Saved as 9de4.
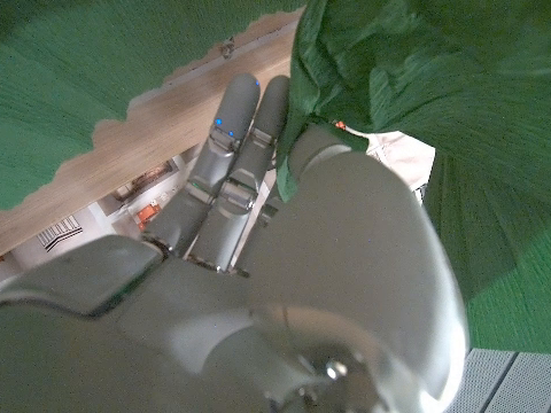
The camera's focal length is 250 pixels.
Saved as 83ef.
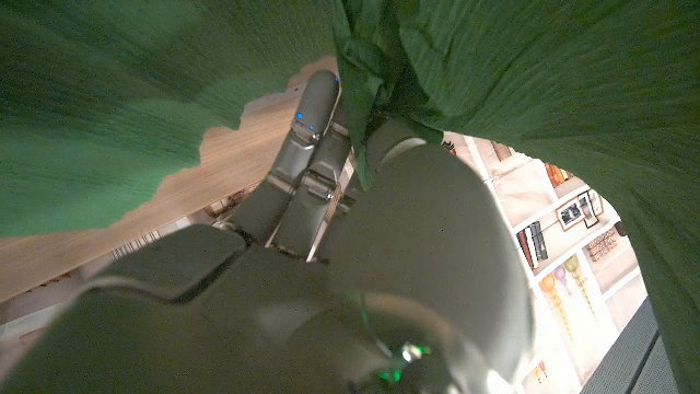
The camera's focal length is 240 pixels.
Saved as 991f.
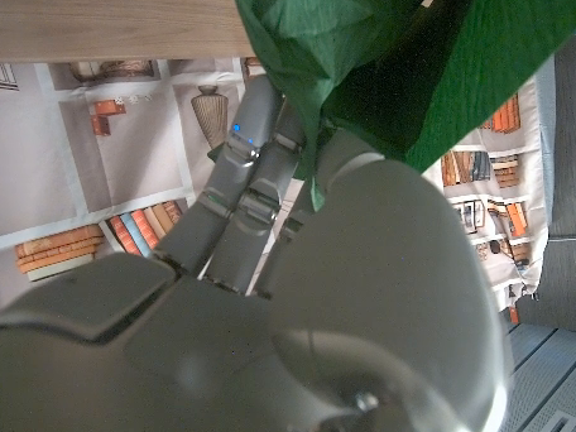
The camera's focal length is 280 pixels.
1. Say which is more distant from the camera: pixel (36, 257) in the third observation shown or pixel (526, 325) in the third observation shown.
pixel (526, 325) in the third observation shown
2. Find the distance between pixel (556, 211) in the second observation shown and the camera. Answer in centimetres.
73cm
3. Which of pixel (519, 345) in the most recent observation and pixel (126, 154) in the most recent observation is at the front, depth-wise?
pixel (126, 154) in the most recent observation
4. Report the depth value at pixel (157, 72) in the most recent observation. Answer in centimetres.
57cm
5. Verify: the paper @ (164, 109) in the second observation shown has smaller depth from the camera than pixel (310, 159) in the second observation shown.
no
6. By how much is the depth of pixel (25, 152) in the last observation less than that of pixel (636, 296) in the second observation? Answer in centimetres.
29cm
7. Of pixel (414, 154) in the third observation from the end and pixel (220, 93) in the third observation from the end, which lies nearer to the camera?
pixel (220, 93) in the third observation from the end
